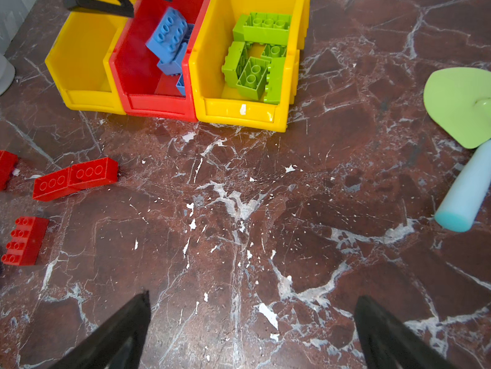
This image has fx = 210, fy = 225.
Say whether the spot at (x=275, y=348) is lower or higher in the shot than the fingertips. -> lower
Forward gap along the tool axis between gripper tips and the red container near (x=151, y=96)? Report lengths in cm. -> 25.0 centimeters
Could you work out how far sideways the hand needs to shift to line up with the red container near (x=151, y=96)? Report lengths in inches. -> 5.2 inches left
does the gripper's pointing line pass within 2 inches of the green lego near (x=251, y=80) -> nope
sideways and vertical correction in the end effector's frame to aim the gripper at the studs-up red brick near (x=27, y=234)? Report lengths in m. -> 0.316 meters left, 0.107 meters down
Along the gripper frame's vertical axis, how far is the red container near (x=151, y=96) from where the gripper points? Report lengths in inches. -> 2.3 inches up
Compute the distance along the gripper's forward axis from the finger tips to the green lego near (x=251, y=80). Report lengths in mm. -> 262 millimeters
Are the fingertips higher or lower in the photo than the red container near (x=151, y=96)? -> lower
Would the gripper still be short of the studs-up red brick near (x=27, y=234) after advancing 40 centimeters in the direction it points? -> nope
